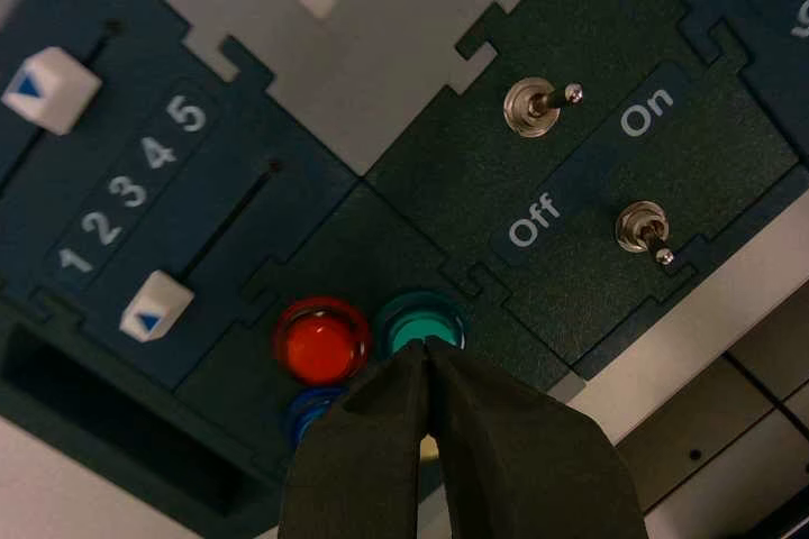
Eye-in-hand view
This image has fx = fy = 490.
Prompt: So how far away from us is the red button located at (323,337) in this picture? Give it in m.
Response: The camera is 0.155 metres from the red button located at (323,337).

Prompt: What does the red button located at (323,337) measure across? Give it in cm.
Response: Looks like 3.1 centimetres.

